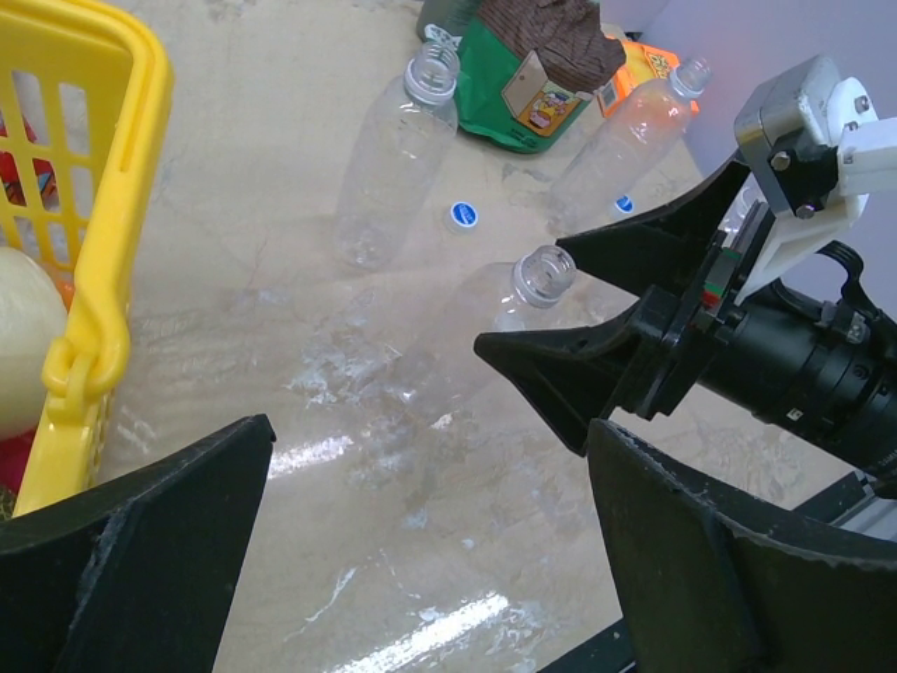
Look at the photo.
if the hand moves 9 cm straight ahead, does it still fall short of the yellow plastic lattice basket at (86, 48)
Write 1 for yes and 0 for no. 1
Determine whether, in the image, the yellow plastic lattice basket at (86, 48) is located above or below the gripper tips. above
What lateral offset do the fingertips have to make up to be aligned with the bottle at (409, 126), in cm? 2.0 cm left
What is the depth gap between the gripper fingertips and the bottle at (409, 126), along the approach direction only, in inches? about 9.9 in
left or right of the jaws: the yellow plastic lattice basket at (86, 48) left
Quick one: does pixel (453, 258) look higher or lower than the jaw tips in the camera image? higher
